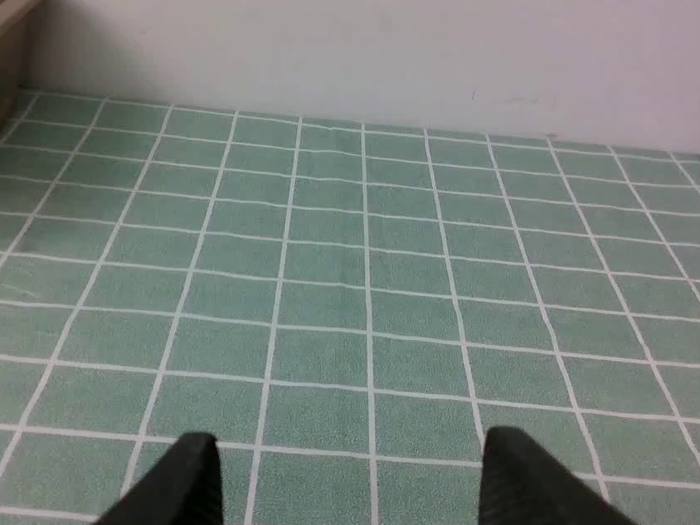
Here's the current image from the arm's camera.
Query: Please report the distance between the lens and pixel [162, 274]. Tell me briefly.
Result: 396 mm.
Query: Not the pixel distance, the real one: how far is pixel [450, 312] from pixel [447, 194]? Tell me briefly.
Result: About 131 mm apart.
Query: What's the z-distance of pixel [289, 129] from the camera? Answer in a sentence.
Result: The camera is 562 mm from pixel [289, 129].
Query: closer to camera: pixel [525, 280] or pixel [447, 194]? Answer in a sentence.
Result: Pixel [525, 280] is in front.
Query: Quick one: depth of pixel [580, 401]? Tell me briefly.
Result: Estimated at 354 mm.
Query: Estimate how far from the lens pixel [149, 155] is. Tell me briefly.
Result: Depth: 505 mm.
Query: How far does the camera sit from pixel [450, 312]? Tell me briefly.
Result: About 398 mm.
